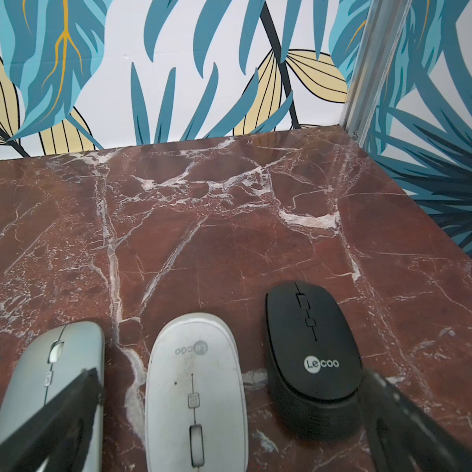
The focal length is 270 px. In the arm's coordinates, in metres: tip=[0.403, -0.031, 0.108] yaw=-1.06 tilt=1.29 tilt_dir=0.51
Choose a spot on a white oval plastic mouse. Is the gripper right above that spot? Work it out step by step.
White oval plastic mouse: at (195, 410)
Spot straight below the gripper: (230, 436)
Gap right in the image ≈ -0.020 m
Gap up in the image ≈ 0.010 m
Image right, in the arm's axes = (cos(yaw), sin(yaw)) = (cos(-1.06), sin(-1.06)) = (0.489, -0.872)
Image up, in the arm's axes = (-sin(yaw), cos(yaw)) = (0.872, 0.489)
Move = gap right * image right + gap up * image up = -0.020 * (0.489, -0.872) + 0.010 * (0.872, 0.489) = (-0.001, 0.022) m
New position = tip + move = (0.403, -0.031) + (-0.001, 0.022) = (0.402, -0.009) m
Distance to move = sqrt((-0.001)^2 + 0.022^2) = 0.022 m
Lined up (within 0.02 m)? 0.022 >= 0.02, so no
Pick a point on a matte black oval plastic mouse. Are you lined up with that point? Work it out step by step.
Matte black oval plastic mouse: at (313, 353)
Spot straight below the gripper: (230, 436)
Gap right in the image ≈ 0.051 m
Gap up in the image ≈ 0.038 m
Image right, in the arm's axes = (cos(yaw), sin(yaw)) = (cos(-1.06), sin(-1.06)) = (0.489, -0.872)
Image up, in the arm's axes = (-sin(yaw), cos(yaw)) = (0.872, 0.489)
Move = gap right * image right + gap up * image up = 0.051 * (0.489, -0.872) + 0.038 * (0.872, 0.489) = (0.058, -0.026) m
New position = tip + move = (0.403, -0.031) + (0.058, -0.026) = (0.461, -0.057) m
Distance to move = sqrt(0.058^2 + (-0.026)^2) = 0.064 m
Lined up (within 0.02 m)? 0.064 >= 0.02, so no
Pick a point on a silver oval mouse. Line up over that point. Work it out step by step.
Silver oval mouse: at (66, 351)
Spot straight below the gripper: (230, 436)
Gap right in the image ≈ -0.109 m
Gap up in the image ≈ 0.043 m
Image right, in the arm's axes = (cos(yaw), sin(yaw)) = (cos(-1.06), sin(-1.06)) = (0.489, -0.872)
Image up, in the arm's axes = (-sin(yaw), cos(yaw)) = (0.872, 0.489)
Move = gap right * image right + gap up * image up = -0.109 * (0.489, -0.872) + 0.043 * (0.872, 0.489) = (-0.016, 0.116) m
New position = tip + move = (0.403, -0.031) + (-0.016, 0.116) = (0.387, 0.085) m
Distance to move = sqrt((-0.016)^2 + 0.116^2) = 0.117 m
Lined up already (within 0.02 m)? 0.117 >= 0.02, so no
